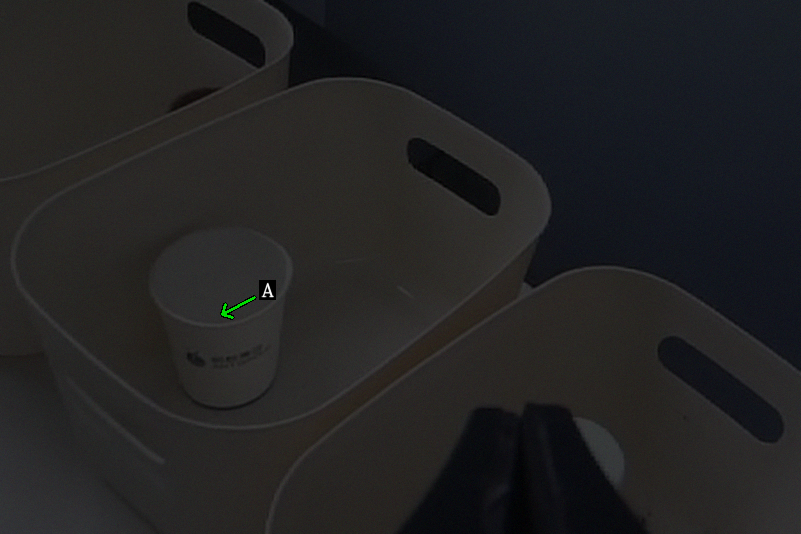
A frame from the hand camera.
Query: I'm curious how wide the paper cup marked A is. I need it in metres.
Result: 0.062m
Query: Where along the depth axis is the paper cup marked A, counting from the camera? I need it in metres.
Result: 0.476m
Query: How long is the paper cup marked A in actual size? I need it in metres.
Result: 0.103m
